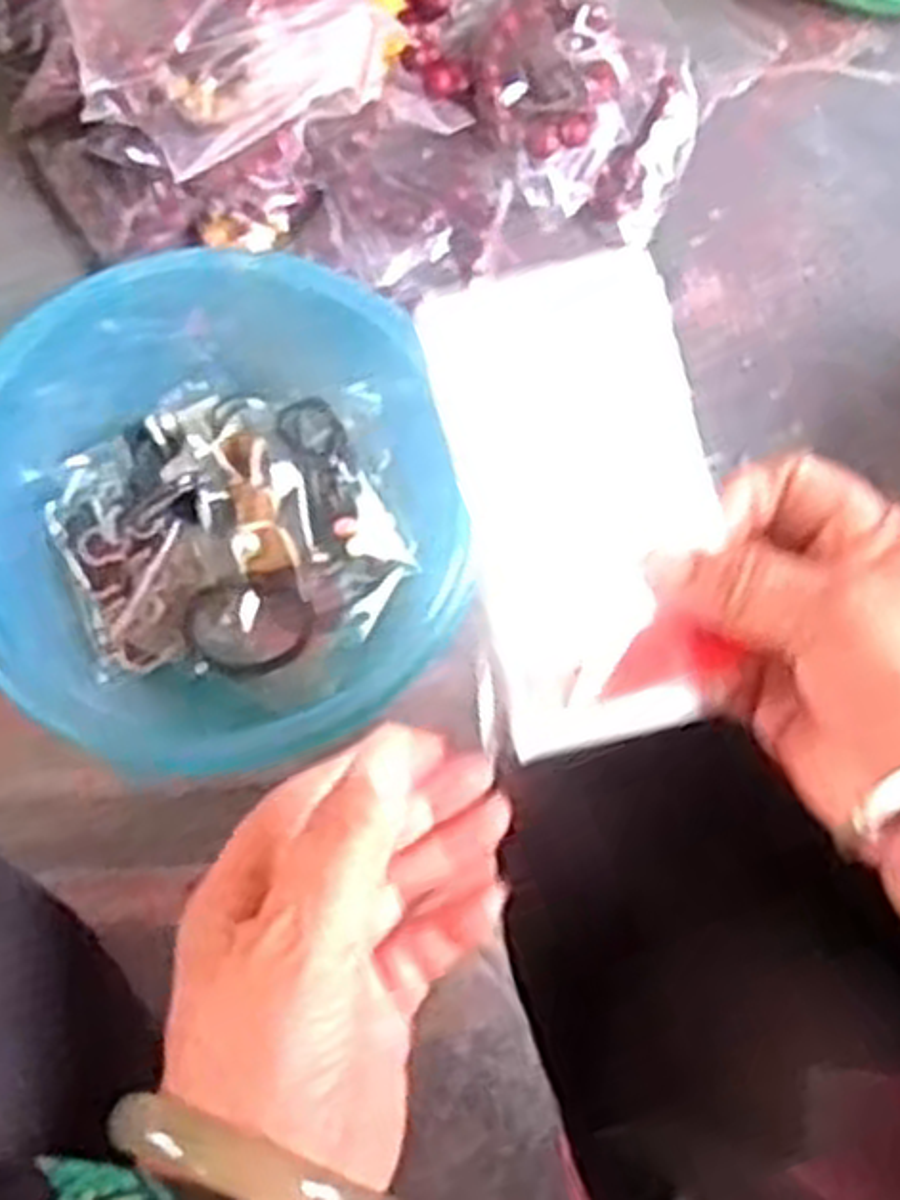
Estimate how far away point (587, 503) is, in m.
0.400
